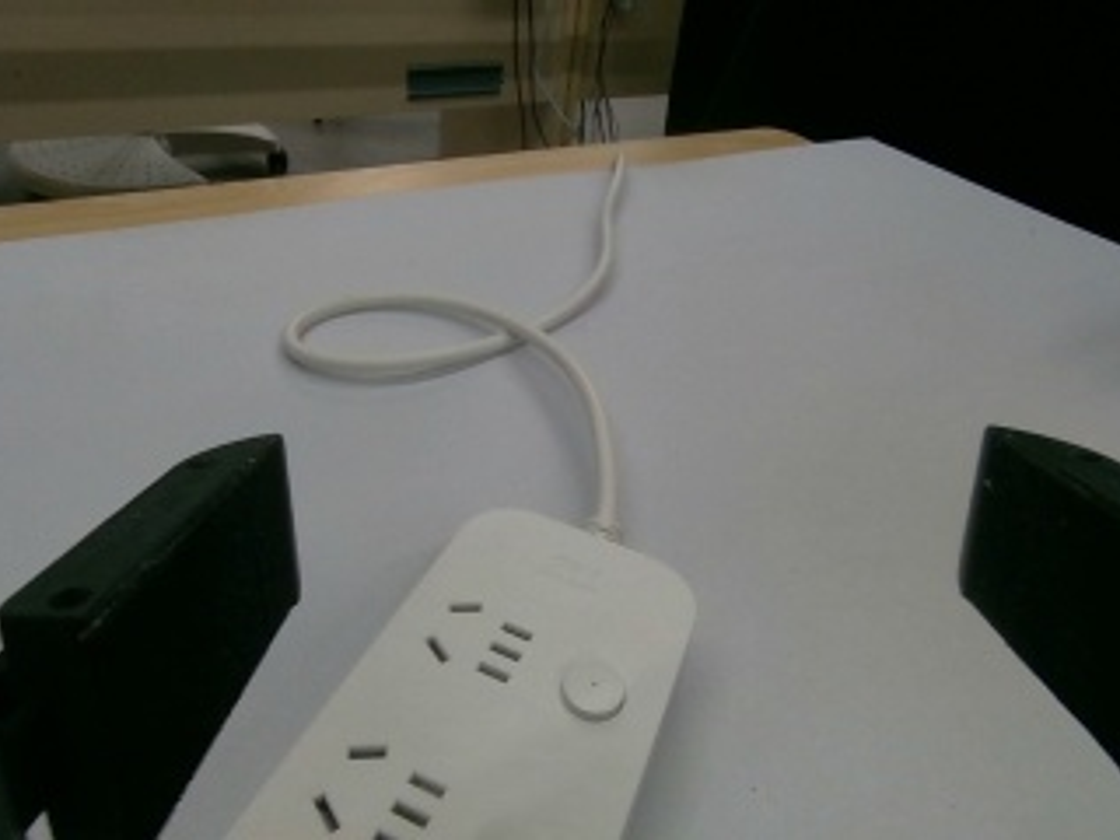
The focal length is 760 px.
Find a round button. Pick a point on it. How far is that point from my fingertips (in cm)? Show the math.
Where the fingertips would meet: at (614, 470), depth ~ 11.4 cm
Round button: at (593, 687), depth ~ 16.9 cm
Ahead = object depth - fingertip depth = 16.9 - 11.4 = 5.5 cm
Right of the fingertips ~ 0.0 cm
Down from the fingertips ~ 5.2 cm
Distance = sqrt(ahead**2 + right**2 + down**2) = sqrt(5.5**2 + 0.0**2 + 5.2**2) = 7.6 cm
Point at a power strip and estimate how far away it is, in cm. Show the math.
Pixel: (481, 736)
Opposite edges: (359, 668), (640, 765)
Size in pixels = sqrt((640 - 359)**2 + (765 - 668)**2) = 297 px
Physical size ~ 6.4 cm
Distance = focal length * physical size / size in pixels = 760 * 6.4 / 297 = 16.4 cm
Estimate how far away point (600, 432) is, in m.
0.262
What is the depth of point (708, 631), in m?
0.227
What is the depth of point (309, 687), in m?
0.197
